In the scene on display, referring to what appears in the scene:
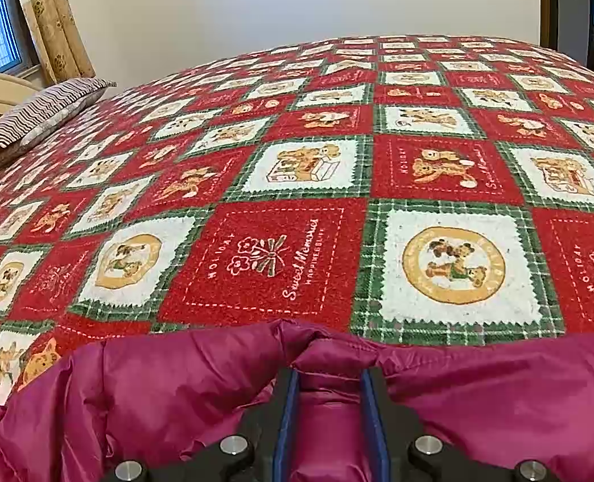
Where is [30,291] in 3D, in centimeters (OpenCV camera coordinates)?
(-20.9, 3.1, 21.4)

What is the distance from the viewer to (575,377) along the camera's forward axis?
0.264 ft

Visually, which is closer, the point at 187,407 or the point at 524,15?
the point at 187,407

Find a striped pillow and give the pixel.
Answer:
(39, 115)

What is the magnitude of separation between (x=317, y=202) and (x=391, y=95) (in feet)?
0.702

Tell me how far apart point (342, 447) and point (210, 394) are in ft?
0.136

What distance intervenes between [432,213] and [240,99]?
0.350m

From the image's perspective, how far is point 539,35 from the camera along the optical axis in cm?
130.4

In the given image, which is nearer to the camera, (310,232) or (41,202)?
(310,232)

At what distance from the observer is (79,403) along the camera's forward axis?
3.58 inches

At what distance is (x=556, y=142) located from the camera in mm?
222

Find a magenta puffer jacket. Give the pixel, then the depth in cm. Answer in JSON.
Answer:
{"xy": [523, 408], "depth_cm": 7.9}

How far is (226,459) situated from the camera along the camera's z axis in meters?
0.064

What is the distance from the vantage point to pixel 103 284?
0.603 ft

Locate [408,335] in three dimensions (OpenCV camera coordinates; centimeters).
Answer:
(4.1, 3.5, 12.2)

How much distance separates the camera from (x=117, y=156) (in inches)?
15.26

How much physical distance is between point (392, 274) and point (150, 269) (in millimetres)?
127

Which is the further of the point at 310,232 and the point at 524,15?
the point at 524,15

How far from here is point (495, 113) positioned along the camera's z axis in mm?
276
